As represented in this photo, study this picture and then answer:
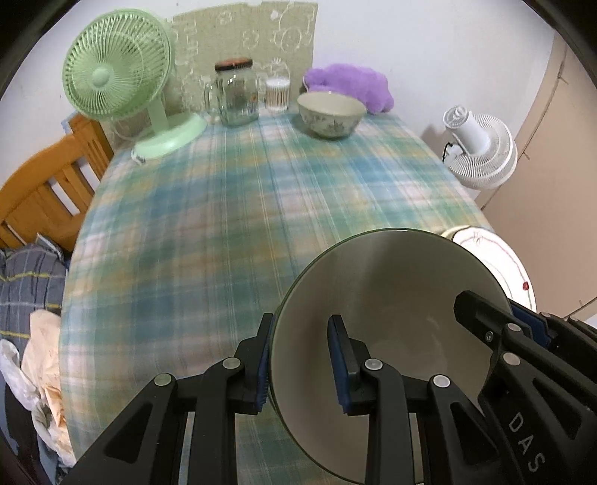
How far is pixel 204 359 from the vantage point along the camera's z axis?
0.620 ft

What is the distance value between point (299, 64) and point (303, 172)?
34.5cm

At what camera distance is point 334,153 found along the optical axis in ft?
1.158

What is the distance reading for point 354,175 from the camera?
326 millimetres

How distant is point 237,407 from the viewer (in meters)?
0.063

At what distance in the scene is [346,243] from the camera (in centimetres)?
11.5

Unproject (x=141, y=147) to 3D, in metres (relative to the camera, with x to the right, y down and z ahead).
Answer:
(-0.323, -0.229, 0.338)

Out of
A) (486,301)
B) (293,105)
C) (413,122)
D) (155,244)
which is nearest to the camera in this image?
(486,301)

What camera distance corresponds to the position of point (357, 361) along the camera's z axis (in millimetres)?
80

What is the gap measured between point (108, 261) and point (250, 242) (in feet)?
0.683

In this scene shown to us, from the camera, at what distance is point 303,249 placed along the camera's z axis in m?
0.255

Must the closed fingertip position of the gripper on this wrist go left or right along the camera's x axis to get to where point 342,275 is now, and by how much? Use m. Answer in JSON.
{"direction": "right", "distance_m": 0.022}

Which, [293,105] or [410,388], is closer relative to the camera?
[410,388]

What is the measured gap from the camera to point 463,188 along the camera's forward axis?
0.344 m

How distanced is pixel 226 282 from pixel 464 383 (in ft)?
0.740

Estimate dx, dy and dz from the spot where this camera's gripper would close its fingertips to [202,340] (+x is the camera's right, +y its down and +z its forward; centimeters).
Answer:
(-9.5, 4.3, 6.8)

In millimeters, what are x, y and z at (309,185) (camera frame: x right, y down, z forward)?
(12, -105, 309)

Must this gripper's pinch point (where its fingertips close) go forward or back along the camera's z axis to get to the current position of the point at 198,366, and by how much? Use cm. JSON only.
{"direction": "forward", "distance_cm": 5.4}

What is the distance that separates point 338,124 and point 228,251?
10.36 inches

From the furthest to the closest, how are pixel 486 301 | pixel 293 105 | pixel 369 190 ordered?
pixel 293 105, pixel 369 190, pixel 486 301

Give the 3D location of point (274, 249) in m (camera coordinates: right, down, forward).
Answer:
(-0.030, -0.012, 0.253)

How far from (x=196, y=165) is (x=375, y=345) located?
14.11 inches

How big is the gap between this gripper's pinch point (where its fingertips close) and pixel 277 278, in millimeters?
110

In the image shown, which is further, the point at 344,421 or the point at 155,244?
the point at 155,244

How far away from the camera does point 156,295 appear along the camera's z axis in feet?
0.710

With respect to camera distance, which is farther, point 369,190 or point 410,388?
point 369,190

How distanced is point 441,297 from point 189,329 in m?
0.218
